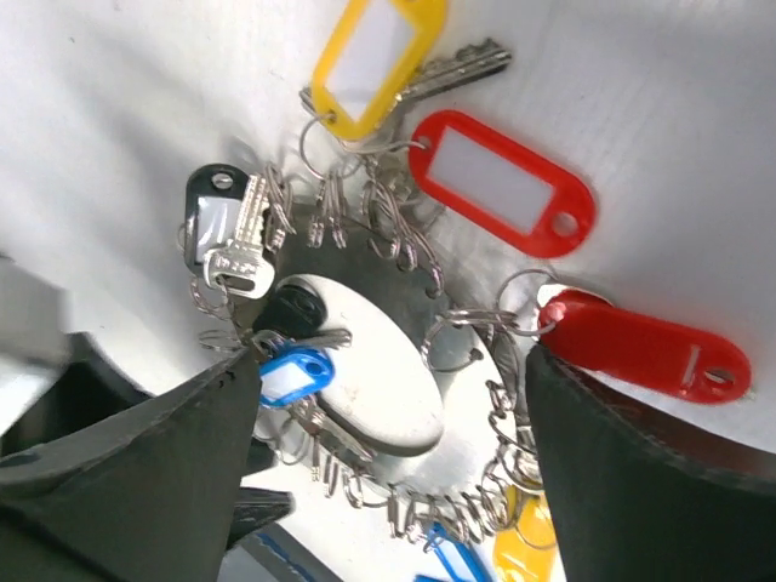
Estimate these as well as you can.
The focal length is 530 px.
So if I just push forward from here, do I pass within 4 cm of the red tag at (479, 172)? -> no
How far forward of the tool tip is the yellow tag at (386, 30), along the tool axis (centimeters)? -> Approximately 4.4 cm.
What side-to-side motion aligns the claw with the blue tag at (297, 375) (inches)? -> Roughly 1.6 in left.
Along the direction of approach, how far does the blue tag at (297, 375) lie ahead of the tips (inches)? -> Still 1.3 in.
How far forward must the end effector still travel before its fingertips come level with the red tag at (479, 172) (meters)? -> 0.022 m in the pointing direction.
